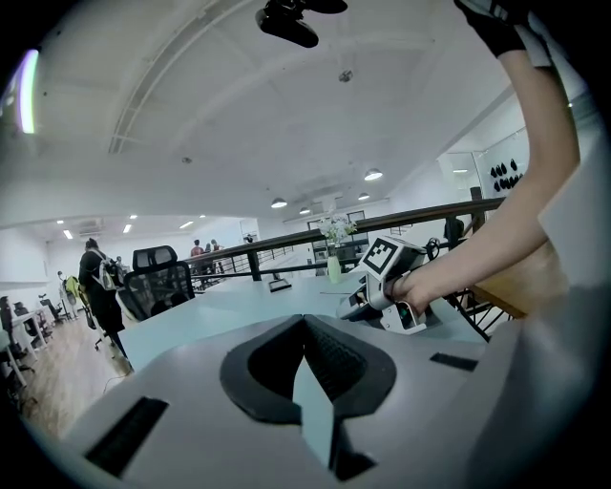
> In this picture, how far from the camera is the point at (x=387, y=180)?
4.01 m
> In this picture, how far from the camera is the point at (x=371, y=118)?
2.13 m
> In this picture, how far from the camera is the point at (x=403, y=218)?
0.70 m
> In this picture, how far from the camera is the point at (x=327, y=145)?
3.00 m
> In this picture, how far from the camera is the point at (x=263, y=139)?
2.68 m
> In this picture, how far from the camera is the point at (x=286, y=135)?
2.65 m
